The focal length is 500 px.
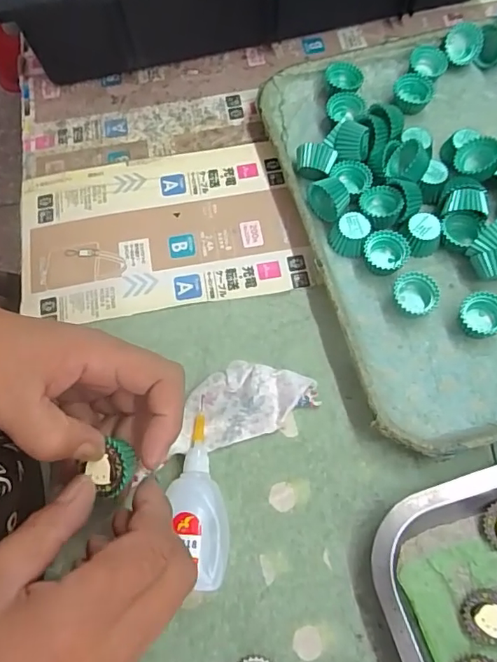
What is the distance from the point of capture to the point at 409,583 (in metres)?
0.296

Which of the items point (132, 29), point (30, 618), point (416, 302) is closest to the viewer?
point (30, 618)

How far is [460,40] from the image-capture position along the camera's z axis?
435mm

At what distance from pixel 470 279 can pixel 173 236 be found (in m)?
0.225

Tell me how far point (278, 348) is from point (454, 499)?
147 mm

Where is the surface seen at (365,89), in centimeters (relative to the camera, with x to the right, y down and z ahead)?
(10.3, -21.2, 44.3)

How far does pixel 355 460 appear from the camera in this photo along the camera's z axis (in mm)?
326

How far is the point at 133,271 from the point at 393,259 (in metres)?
0.195

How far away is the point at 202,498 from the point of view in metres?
0.298

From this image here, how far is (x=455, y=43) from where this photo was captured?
437mm

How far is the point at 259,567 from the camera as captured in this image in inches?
12.06

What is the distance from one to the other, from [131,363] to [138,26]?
0.966ft

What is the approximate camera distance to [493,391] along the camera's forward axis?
33.6cm

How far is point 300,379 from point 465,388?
0.110 meters

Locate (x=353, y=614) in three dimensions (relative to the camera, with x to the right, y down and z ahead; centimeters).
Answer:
(6.1, 16.6, 29.5)

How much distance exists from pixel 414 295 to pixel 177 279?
0.568 ft

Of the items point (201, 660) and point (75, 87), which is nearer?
point (201, 660)

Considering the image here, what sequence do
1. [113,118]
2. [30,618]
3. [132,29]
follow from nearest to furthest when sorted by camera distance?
[30,618]
[132,29]
[113,118]

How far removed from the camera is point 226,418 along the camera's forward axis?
0.334 metres

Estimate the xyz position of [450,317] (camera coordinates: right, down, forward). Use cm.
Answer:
(14.4, -1.0, 35.8)

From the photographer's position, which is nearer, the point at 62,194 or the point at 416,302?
the point at 416,302

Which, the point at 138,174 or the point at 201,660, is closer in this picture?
the point at 201,660

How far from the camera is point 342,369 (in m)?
0.348
